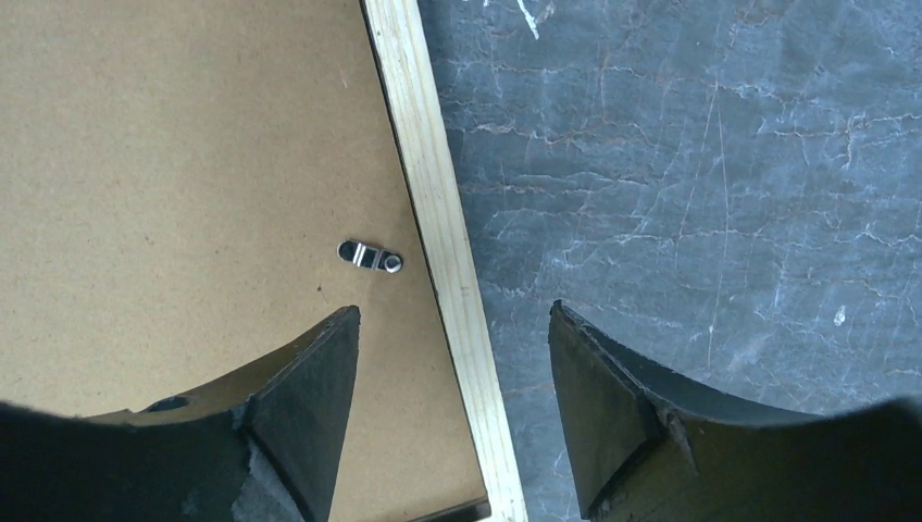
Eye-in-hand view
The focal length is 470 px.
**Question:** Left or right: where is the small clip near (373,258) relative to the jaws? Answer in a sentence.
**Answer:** To grasp the small clip near (373,258), the jaws have to slide left.

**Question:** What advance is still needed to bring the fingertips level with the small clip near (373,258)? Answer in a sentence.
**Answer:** The fingertips would draw even with the small clip near (373,258) after a forward move of 2.3 cm.

